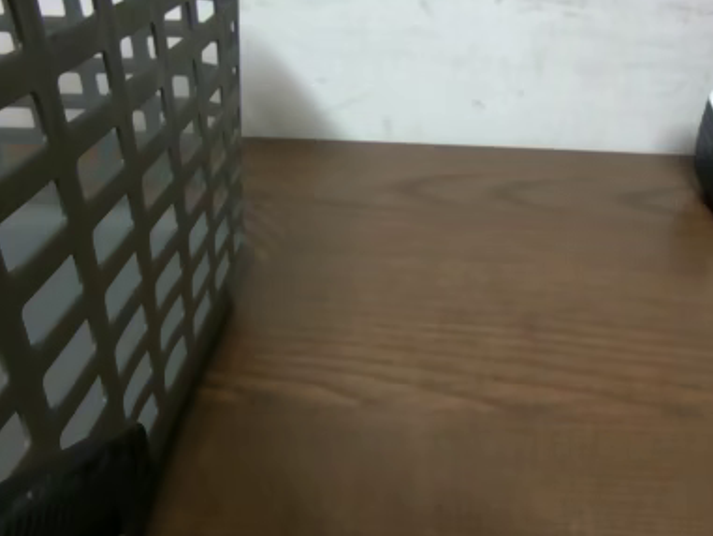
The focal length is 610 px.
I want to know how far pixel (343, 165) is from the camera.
Close to 580 mm.

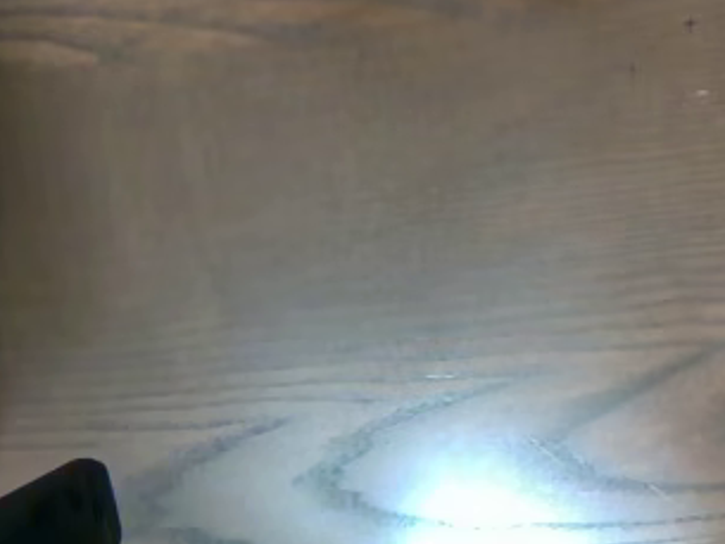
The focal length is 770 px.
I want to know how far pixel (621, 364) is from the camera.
Close to 376 mm.

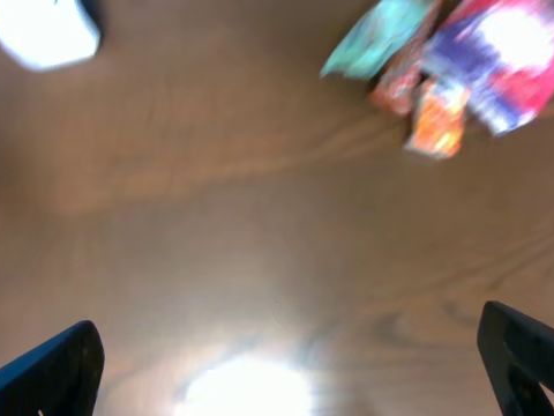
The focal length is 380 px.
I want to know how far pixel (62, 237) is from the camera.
Close to 437 mm.

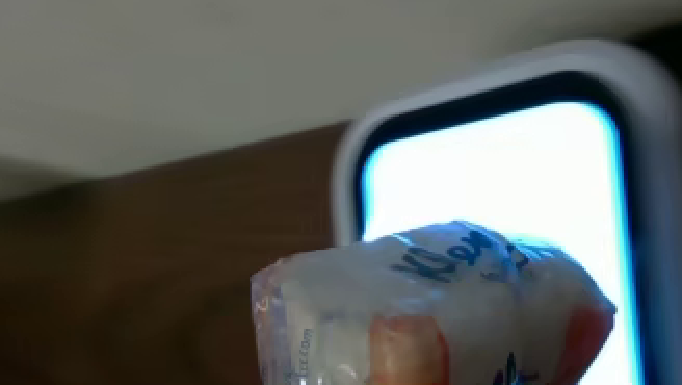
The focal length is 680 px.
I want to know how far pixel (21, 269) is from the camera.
Close to 492 mm.

